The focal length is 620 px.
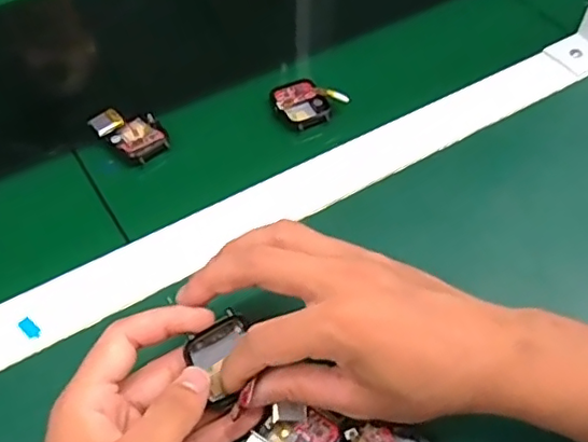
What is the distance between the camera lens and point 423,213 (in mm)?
417

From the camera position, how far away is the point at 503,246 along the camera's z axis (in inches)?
16.02

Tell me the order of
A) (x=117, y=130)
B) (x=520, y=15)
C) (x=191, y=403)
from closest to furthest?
(x=191, y=403) → (x=117, y=130) → (x=520, y=15)

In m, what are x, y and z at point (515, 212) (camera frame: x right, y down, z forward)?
(0.148, -0.006, 0.419)

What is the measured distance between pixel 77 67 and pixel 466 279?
0.77m

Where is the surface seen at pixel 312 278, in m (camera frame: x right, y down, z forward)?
(0.009, 0.026, 0.287)

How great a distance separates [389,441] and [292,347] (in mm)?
82

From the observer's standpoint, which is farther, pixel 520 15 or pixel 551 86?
pixel 520 15

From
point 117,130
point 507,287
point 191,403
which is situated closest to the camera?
point 191,403

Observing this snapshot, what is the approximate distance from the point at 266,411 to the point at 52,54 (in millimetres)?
781

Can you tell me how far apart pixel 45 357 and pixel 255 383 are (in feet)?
0.44

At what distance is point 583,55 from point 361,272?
336 millimetres

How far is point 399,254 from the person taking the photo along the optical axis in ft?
1.34

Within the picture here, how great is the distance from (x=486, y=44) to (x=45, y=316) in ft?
1.66

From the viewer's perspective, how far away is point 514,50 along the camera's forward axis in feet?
2.05

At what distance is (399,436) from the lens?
326 millimetres

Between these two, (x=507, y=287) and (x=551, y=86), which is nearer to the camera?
(x=507, y=287)

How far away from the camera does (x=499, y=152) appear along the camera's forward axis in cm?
45.4

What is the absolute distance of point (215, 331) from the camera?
31.3cm

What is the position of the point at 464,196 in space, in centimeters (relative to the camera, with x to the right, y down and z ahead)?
(11.6, -1.7, 42.6)

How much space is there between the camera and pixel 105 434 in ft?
0.87

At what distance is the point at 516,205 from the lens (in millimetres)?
422
